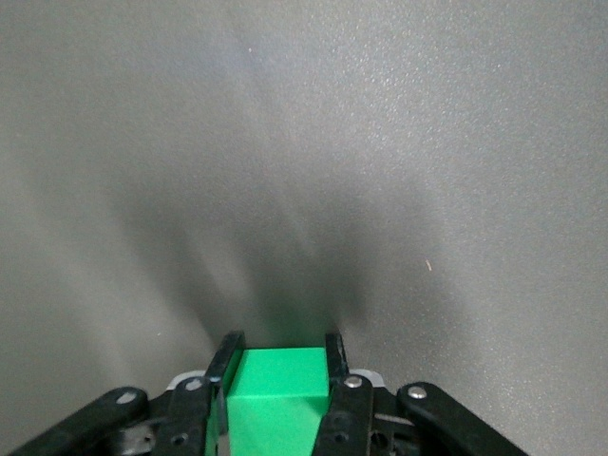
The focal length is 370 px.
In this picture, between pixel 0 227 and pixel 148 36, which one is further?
pixel 0 227

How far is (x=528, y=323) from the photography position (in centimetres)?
14.0

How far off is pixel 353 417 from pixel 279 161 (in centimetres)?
9.2

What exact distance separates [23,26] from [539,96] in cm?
19.9

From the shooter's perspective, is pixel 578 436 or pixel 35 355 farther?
pixel 35 355

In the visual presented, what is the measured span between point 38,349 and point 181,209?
9.8cm

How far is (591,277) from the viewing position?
135 mm

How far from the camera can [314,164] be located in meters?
0.141

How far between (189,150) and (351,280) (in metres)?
0.083

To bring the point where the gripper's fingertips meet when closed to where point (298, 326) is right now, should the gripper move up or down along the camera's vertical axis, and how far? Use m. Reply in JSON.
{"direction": "up", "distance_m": 0.023}

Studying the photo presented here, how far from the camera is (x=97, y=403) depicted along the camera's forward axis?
108 millimetres

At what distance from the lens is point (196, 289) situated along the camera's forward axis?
0.154 metres

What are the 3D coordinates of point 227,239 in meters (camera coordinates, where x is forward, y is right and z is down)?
(0.150, -0.032, 0.003)

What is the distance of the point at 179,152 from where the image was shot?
0.481 feet

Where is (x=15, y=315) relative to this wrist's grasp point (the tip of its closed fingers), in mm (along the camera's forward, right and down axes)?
(3, -123, -24)

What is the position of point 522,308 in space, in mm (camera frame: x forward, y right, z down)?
(139, 82, 29)

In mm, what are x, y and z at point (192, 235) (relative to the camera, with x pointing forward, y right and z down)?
(151, -47, 1)

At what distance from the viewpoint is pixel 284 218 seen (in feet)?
0.477

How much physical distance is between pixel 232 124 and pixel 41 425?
16.9cm

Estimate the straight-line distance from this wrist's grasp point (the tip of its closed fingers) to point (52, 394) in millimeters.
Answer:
110

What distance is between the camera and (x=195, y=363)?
16.0 centimetres

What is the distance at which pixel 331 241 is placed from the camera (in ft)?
0.474

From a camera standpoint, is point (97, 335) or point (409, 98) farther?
point (97, 335)

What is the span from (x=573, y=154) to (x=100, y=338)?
205 mm

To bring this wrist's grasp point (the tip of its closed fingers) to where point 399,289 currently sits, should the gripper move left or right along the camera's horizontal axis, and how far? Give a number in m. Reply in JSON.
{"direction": "right", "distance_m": 0.047}
